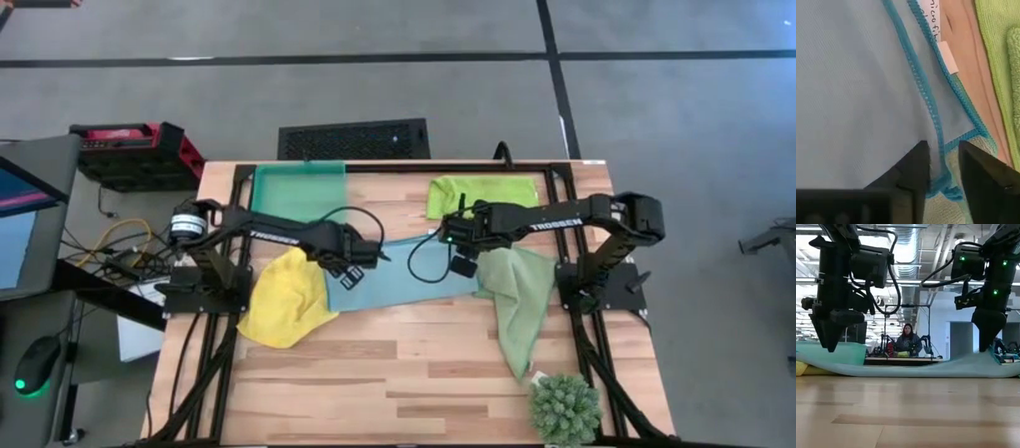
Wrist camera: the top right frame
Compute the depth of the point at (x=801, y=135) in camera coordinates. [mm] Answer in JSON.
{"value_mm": 141}
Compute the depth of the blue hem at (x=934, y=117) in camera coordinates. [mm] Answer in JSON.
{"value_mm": 150}
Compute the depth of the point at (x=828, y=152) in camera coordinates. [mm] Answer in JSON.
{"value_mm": 145}
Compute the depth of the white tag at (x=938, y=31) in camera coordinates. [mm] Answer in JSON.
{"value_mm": 149}
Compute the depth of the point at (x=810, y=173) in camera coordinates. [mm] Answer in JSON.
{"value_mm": 144}
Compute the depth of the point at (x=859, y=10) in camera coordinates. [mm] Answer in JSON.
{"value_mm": 144}
